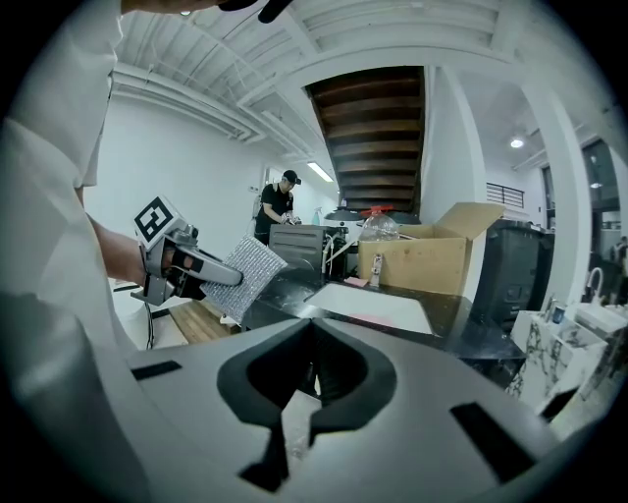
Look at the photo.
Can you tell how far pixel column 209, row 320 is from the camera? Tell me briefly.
Maybe 1332 millimetres.
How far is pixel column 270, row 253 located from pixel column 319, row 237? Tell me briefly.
approx 814 millimetres
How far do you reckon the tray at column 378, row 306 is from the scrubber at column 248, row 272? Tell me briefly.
Looks like 507 millimetres.
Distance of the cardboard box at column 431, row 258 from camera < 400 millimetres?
No.
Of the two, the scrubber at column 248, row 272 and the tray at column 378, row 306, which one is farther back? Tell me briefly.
I think the tray.
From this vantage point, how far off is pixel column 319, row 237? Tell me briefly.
Maybe 1046 millimetres.
